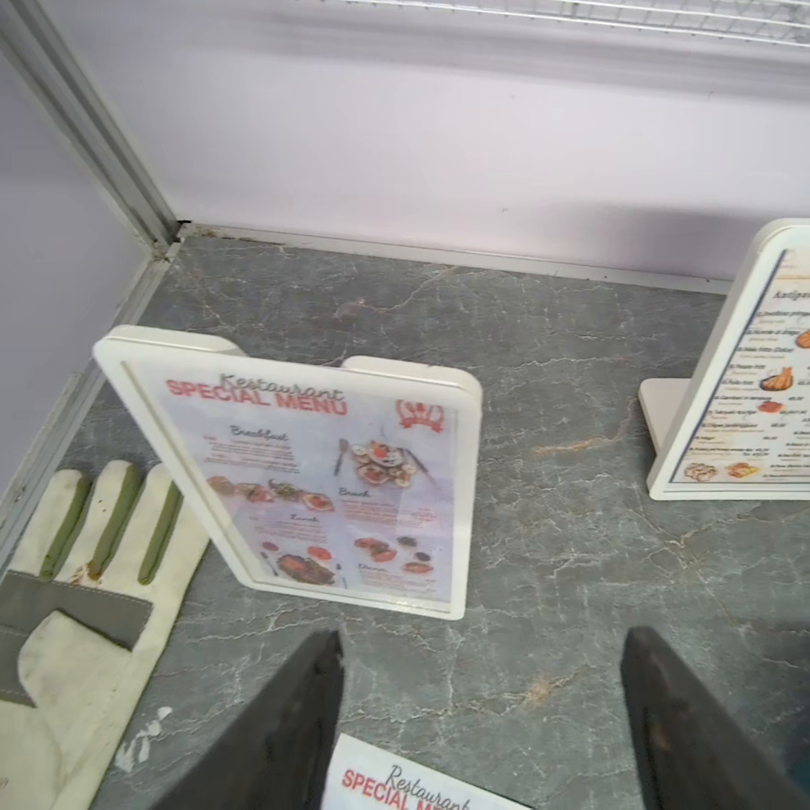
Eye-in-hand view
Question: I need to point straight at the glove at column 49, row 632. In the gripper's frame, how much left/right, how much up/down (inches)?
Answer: left: 11.8in; down: 7.7in

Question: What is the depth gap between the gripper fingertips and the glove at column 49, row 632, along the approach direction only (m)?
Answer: roughly 0.157m

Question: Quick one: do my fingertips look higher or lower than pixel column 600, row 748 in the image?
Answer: higher

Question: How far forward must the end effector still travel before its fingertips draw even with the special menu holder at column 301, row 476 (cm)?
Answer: roughly 13.3cm

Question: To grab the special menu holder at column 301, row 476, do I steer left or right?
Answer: left

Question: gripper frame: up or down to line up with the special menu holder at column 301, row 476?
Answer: down

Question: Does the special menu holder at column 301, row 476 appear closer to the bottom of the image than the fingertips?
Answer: no

